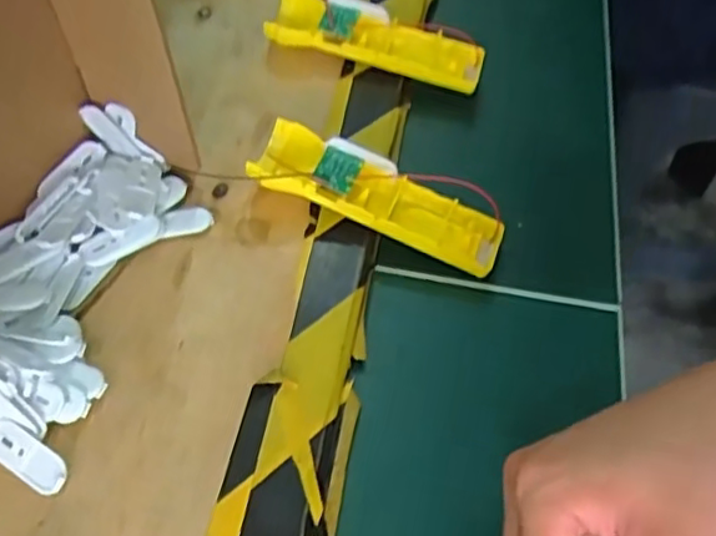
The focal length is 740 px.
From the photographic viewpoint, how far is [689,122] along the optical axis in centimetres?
109.9

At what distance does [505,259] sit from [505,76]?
0.19m

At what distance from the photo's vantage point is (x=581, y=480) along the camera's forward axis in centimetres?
27.0

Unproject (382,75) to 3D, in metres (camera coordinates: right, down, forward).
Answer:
(0.018, -0.144, 0.554)

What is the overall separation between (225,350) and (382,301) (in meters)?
0.10

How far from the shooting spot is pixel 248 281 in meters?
0.44

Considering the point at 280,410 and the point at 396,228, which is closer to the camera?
the point at 280,410

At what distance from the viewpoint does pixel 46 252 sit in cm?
41.7

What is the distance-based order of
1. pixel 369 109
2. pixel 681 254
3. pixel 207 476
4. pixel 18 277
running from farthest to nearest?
1. pixel 681 254
2. pixel 369 109
3. pixel 18 277
4. pixel 207 476

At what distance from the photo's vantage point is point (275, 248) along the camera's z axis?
452mm

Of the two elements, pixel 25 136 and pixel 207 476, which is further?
pixel 25 136

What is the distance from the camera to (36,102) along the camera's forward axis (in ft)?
1.49

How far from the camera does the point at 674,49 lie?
997mm

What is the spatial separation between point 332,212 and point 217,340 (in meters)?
0.11

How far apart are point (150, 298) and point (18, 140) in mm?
141

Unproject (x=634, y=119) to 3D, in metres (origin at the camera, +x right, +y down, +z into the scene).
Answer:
(0.416, -0.224, 1.097)

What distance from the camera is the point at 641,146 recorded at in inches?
44.72

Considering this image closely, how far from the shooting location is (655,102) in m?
1.07

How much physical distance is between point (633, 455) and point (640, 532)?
27 millimetres

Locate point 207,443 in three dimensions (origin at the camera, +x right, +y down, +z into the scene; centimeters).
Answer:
(-7.6, 8.9, 37.5)

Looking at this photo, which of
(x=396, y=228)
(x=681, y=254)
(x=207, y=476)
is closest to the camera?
(x=207, y=476)

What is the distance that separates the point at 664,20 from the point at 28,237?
2.723 feet

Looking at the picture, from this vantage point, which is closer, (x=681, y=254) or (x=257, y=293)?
(x=257, y=293)
